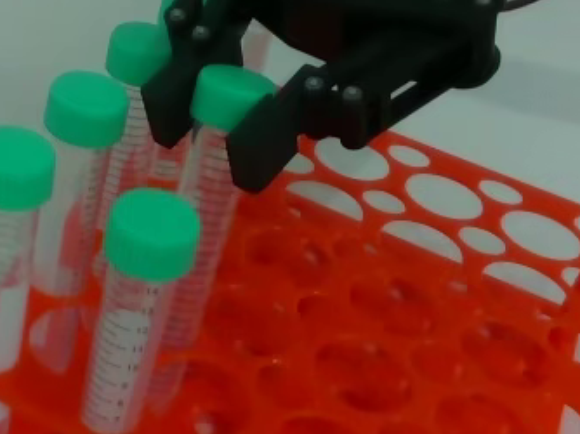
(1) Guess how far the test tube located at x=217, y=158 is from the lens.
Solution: 28.6 cm.
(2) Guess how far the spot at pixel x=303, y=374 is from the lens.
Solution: 30.2 cm.
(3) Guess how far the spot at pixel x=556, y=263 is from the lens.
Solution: 41.5 cm.
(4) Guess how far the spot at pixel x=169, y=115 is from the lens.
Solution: 28.5 cm.
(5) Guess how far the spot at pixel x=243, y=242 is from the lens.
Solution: 37.9 cm.
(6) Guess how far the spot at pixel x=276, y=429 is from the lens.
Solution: 28.0 cm.
